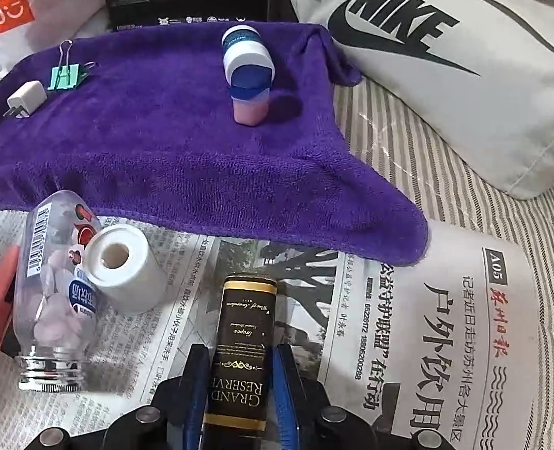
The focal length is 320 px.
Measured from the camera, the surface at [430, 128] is 0.23 m away.
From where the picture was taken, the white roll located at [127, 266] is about 0.11 m away.
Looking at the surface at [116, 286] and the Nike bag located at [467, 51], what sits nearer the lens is the surface at [116, 286].
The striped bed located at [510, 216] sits 0.18 m from the camera.
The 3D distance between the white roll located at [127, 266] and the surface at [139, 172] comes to 0.05 m.
